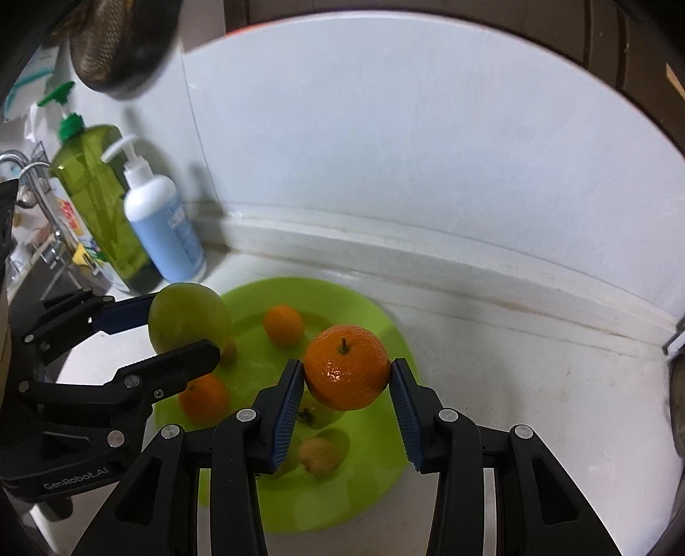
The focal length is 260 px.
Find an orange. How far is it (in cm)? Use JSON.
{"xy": [346, 359], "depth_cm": 10.6}
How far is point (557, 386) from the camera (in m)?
0.186
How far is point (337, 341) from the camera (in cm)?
11.2
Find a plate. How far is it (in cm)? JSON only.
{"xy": [296, 501], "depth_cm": 13.7}
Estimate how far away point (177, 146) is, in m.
0.219
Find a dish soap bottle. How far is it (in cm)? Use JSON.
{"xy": [153, 207], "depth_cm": 18.5}
